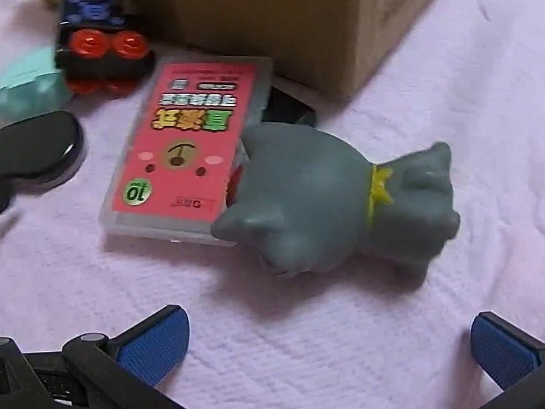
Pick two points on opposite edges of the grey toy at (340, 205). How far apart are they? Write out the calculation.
Real span ≈ 7.0 cm
Edges: (234, 192), (459, 220)
Span in pixels = √((459 - 234)² + (220 - 192)²) = 227 px
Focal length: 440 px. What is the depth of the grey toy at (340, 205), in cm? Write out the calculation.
Distance = focal length × real span / span in pixels = 440 × 7.0 / 227 = 13.6 cm
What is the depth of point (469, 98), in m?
0.203
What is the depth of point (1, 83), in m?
0.180
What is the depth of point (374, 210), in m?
0.134
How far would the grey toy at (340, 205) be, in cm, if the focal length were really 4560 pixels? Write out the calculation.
Distance = focal length × real span / span in pixels = 4560 × 7.0 / 227 = 140.6 cm
